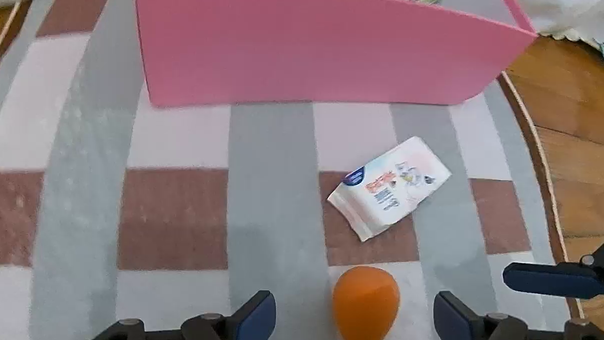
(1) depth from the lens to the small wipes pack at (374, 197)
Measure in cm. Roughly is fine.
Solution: Around 24 cm.
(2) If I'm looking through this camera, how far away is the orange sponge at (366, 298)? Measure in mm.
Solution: Roughly 199 mm from the viewpoint.
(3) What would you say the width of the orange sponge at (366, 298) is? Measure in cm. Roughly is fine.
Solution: Something like 4 cm.
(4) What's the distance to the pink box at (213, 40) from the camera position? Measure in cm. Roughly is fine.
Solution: Maybe 19 cm.
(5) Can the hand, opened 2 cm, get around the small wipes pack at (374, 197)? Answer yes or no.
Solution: no
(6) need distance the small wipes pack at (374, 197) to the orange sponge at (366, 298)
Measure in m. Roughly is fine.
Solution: Looks like 0.07 m.
